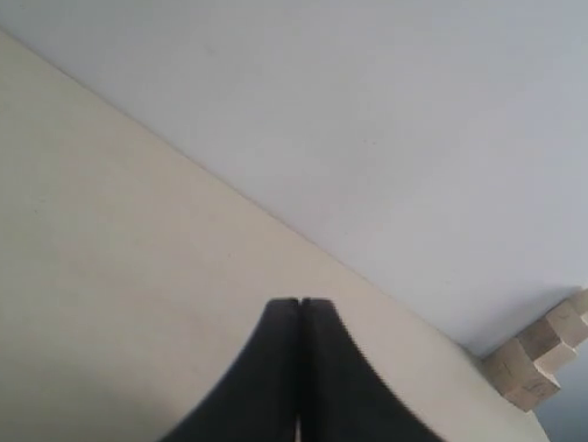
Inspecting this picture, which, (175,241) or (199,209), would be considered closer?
(175,241)

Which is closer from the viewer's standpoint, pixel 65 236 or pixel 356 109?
pixel 65 236

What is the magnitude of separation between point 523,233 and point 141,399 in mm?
679

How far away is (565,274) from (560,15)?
46.9 centimetres

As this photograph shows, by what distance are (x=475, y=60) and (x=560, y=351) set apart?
579 millimetres

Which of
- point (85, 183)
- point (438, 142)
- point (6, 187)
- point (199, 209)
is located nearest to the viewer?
point (6, 187)

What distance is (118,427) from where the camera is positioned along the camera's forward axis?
373 mm

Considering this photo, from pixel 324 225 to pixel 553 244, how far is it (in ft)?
1.25

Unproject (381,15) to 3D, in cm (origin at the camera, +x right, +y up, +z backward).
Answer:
(9.9, 23.2, -63.7)

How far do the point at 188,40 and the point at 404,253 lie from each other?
46.2cm

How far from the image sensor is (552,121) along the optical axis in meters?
0.76

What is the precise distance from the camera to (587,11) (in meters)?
0.67

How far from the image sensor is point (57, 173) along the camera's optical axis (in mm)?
502

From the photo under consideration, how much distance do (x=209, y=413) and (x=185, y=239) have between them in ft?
1.70

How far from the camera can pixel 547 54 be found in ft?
2.29

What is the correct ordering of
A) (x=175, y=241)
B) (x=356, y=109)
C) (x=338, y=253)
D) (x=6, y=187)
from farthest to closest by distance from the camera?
(x=338, y=253) → (x=356, y=109) → (x=175, y=241) → (x=6, y=187)

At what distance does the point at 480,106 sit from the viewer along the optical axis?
73.3 cm

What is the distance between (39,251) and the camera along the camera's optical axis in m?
0.42

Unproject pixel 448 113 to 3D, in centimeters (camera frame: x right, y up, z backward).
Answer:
(20.0, 13.9, -73.3)

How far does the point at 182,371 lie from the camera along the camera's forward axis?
45.0 cm

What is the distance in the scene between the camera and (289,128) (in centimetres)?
71.6

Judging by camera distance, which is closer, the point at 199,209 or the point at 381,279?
the point at 199,209

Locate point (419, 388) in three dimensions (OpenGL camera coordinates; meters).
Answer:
(0.166, -0.221, -0.775)
